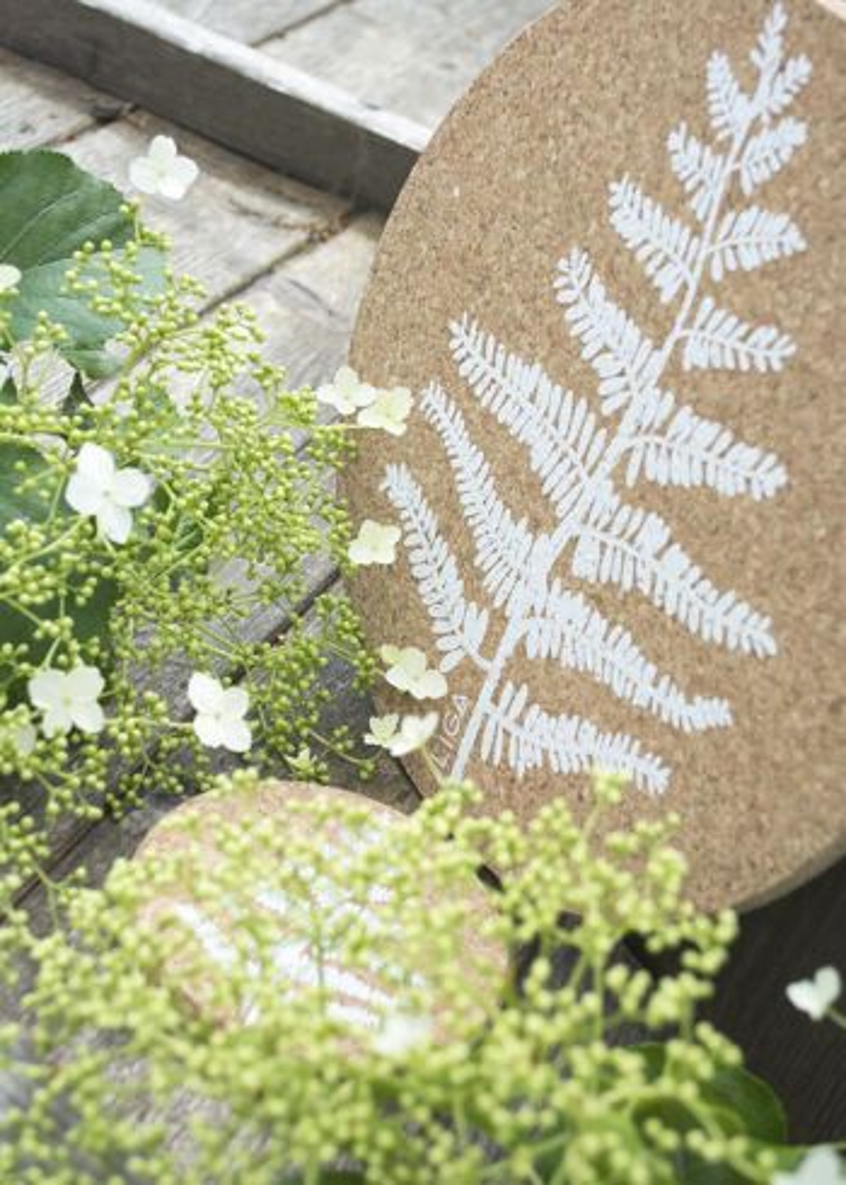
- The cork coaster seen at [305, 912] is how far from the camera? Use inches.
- 25.4 inches
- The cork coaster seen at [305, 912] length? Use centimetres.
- 10.1 centimetres
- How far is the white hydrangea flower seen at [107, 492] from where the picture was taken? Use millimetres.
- 703 millimetres
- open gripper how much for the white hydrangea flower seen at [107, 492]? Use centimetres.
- 2.6 centimetres
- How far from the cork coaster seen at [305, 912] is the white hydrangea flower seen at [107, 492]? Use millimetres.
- 134 millimetres
